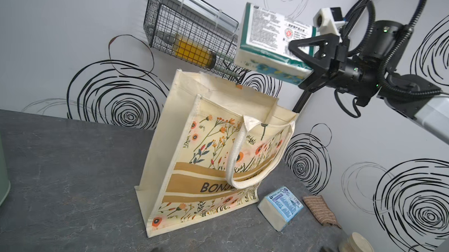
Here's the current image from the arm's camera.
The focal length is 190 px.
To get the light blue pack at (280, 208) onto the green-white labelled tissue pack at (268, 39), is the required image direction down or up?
Up.

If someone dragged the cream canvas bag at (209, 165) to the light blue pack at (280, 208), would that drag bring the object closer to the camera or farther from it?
Farther.

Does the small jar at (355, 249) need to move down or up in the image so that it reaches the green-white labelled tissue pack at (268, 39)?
Up.

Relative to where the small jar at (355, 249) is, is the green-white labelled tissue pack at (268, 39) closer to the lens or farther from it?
Closer.

